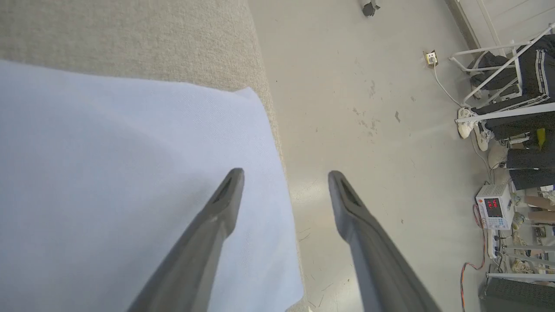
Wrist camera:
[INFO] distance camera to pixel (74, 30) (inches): 4.6
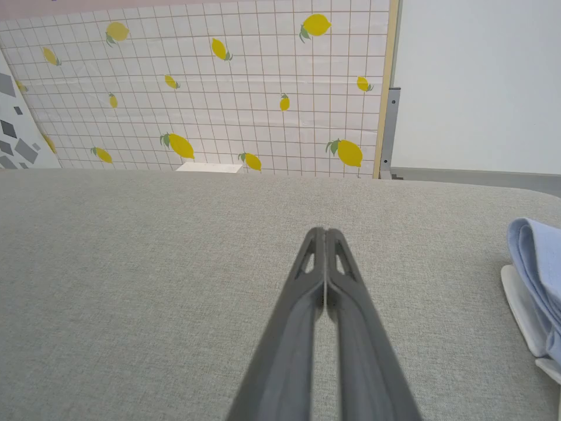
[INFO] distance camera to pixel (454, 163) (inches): 40.4
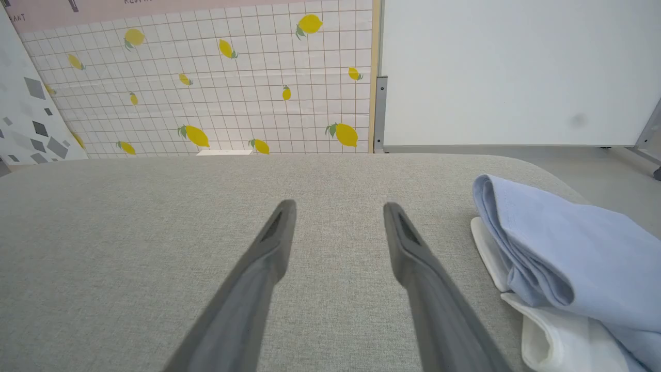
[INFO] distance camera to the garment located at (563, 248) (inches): 8.1
